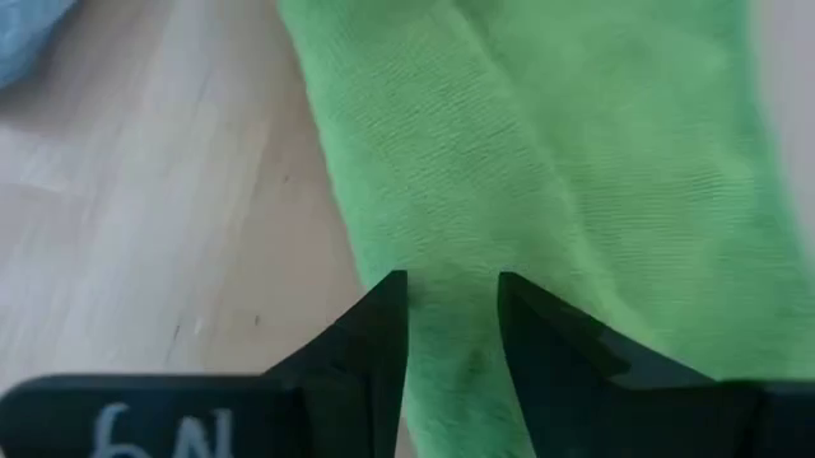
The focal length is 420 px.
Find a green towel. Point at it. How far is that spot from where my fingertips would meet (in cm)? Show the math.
Where the fingertips would meet: pixel (447, 301), depth ≈ 10.9 cm
Green towel: pixel (629, 209), depth ≈ 12.9 cm
Forward = object depth - fingertip depth = 12.9 - 10.9 = 2.0 cm
Right of the fingertips ≈ 5.9 cm
Down from the fingertips ≈ -2.5 cm
Total distance = √(forward² + right² + down²) = √(2.0² + 5.9² + (-2.5)²) = 6.7 cm
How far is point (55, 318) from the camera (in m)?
0.125
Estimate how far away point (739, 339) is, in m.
0.126
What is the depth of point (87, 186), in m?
0.132
